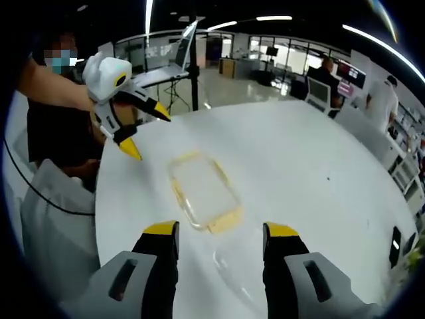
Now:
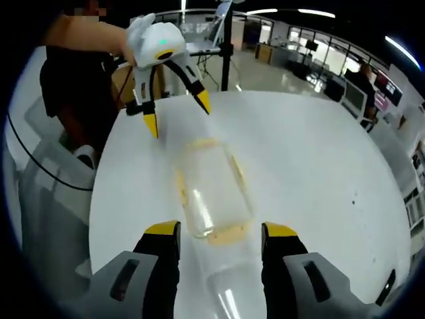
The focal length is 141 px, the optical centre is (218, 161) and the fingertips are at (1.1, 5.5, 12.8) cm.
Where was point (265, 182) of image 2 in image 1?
[245, 177]
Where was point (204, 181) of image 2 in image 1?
[192, 185]
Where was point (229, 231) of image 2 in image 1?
[223, 218]
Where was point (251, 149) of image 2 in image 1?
[228, 154]
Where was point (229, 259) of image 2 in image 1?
[228, 242]
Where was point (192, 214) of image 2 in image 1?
[189, 212]
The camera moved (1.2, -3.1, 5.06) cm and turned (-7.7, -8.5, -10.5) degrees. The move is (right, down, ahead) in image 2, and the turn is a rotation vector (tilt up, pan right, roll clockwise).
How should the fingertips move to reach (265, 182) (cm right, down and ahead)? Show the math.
Match in image 1: (245, 177)
Lens distortion: too large to triangulate
Depth by eye ≈ 24.9 cm
Right of the camera ≈ 8.6 cm
Down from the camera ≈ 3.8 cm
From the fingertips = (right, down, depth) − fingertips = (8.6, 3.8, 24.9) − (1.1, 5.5, 12.8) = (7.5, -1.7, 12.1) cm
Would closing now pinch that exact spot? no
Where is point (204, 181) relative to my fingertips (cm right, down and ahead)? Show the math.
Match in image 1: (192, 185)
Lens distortion: small
Without the rotation = (192, 185) rotated by (7.7, 8.5, 10.5) degrees = (211, 163)
Disparity in y = 163 − 181 = -18 px
Pixels from centre = 163 − 161 = 2 px
Depth = (focal length × move down − pixels from centre × move ahead) ÷ disparity = (141 × (-3.1) − 2 × 5.06) ÷ (-18) = (-437.1 − 10.12) ÷ (-18) = -447.22 ÷ (-18) = 24.8 cm
Right of the camera ≈ -2.6 cm
Down from the camera ≈ 3.4 cm
From the fingertips = (right, down, depth) − fingertips = (-2.6, 3.4, 24.8) − (1.1, 5.5, 12.8) = (-3.7, -2.1, 12.0) cm
Would closing now pinch that exact spot? no
